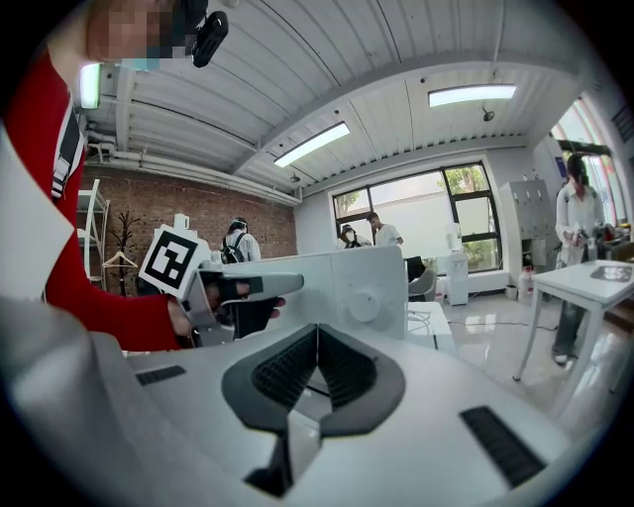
<question>What is the distance between the microwave at (368,287) and the spot at pixel (431,238), measured point to point (feet)? Roughly is fine.</question>
<answer>Approximately 10 feet</answer>
<question>What is the Euclidean distance between the spot at pixel (415,242) and the spot at pixel (369,267) (feet)? Roughly is fine.</question>
<answer>Approximately 10 feet</answer>
<question>What distance is there between the spot at pixel (425,192) and the spot at pixel (342,324) (feet)? Roughly is fine.</question>
<answer>Approximately 11 feet</answer>
<question>The spot at pixel (415,242) or the microwave at (368,287), which one's closer?</question>
<answer>The microwave at (368,287)</answer>
<question>From the camera, how far is the spot at pixel (437,296) (feet)? Roughly is fine.</question>
<answer>Approximately 7 feet</answer>
<question>Need depth of the spot at pixel (425,192) from the camera. Give it in feet. Roughly is fine.</question>
<answer>Approximately 8 feet</answer>
<question>Work out how far the spot at pixel (319,242) is from the camera's viewpoint. Give it in feet. Roughly is fine.</question>
<answer>Approximately 12 feet</answer>
